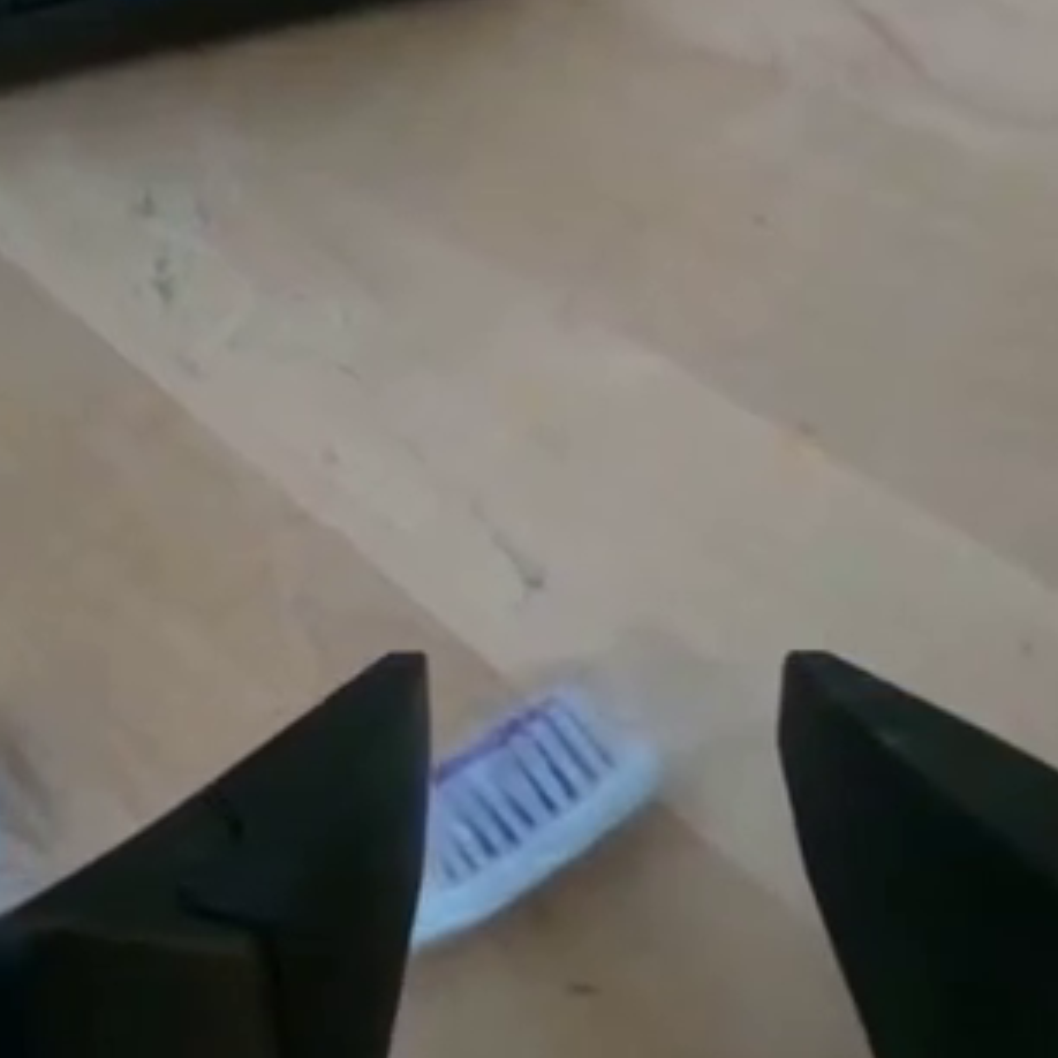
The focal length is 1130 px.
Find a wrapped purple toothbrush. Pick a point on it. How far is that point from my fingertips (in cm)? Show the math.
Where the fingertips would meet: pixel (605, 698), depth ≈ 10.9 cm
Wrapped purple toothbrush: pixel (509, 793), depth ≈ 13.2 cm
Forward = object depth - fingertip depth = 13.2 - 10.9 = 2.3 cm
Right of the fingertips ≈ -0.9 cm
Down from the fingertips ≈ 1.5 cm
Distance = √(forward² + right² + down²) = √(2.3² + (-0.9)² + 1.5²) = 2.9 cm
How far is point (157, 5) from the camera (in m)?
0.21
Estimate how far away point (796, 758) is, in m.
0.10
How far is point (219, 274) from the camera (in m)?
0.19
